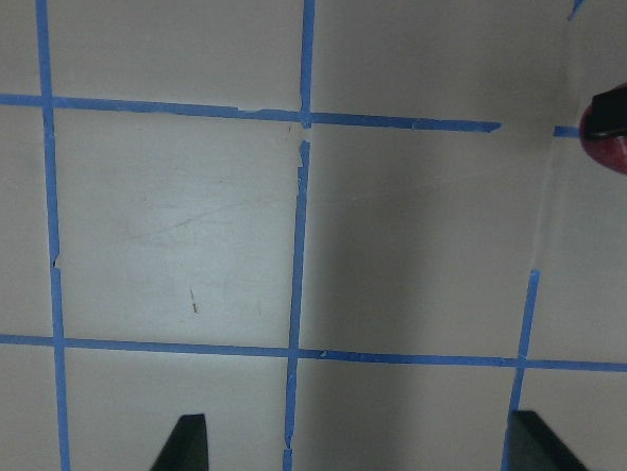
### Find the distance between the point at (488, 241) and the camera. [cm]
49.0 cm

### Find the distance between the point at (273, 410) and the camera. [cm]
52.5 cm

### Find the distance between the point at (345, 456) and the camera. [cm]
53.7 cm

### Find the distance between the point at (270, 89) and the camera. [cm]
45.9 cm

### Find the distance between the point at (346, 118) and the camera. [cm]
46.5 cm

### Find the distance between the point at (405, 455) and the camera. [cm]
53.8 cm

